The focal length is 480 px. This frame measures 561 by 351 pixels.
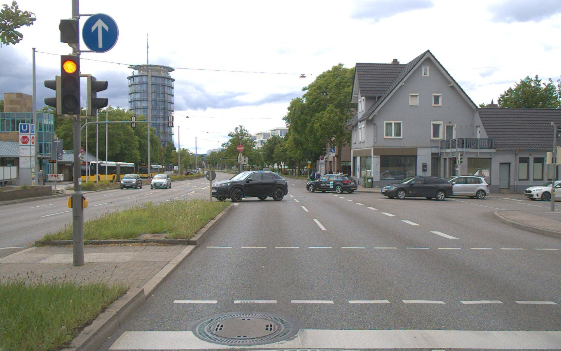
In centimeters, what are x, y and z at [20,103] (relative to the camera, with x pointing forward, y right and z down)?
(6519, -3536, -928)

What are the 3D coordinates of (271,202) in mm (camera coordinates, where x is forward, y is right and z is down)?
(24914, -477, 1320)

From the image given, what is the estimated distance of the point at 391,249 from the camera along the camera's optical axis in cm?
980

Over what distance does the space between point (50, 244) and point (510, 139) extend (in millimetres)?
39697

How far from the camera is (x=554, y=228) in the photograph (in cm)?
1290

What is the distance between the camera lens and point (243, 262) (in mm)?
8246

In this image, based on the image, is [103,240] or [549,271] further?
[103,240]

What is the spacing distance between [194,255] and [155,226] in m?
2.93

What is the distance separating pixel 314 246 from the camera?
10.0 meters

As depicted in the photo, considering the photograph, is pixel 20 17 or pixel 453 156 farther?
pixel 453 156

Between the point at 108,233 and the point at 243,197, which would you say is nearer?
the point at 108,233

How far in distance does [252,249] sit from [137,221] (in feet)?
11.9

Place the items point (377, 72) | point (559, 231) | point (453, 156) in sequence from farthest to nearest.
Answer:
point (377, 72) → point (453, 156) → point (559, 231)

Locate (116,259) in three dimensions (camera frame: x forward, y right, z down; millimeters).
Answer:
(8138, -2791, 1355)

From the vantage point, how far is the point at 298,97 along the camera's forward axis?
201 feet

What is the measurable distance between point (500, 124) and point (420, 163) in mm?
7550

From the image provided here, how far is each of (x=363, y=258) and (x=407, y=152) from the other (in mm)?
36732

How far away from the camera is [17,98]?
214 feet

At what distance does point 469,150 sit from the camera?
3958 centimetres

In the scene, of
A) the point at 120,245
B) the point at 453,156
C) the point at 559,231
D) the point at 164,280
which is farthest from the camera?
the point at 453,156

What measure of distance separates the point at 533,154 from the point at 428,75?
1108 cm

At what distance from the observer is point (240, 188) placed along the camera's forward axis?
24.7 m

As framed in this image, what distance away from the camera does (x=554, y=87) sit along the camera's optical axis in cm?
4855
